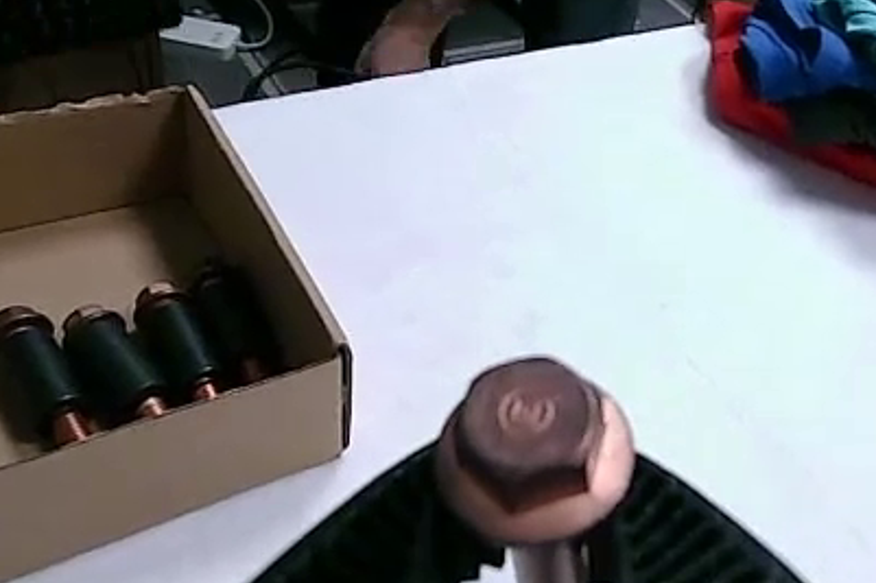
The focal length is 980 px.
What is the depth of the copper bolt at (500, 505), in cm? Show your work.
True span ~ 1.8 cm
Endpoints: (442, 494), (594, 523)
Span in the image = sqrt((594 - 442)**2 + (523 - 494)**2) = 155 px
Depth = focal length * true span / span in the image = 980 * 1.8 / 155 = 11.4 cm
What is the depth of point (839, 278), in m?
0.465
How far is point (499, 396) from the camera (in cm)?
11.4
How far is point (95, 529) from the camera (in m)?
0.305
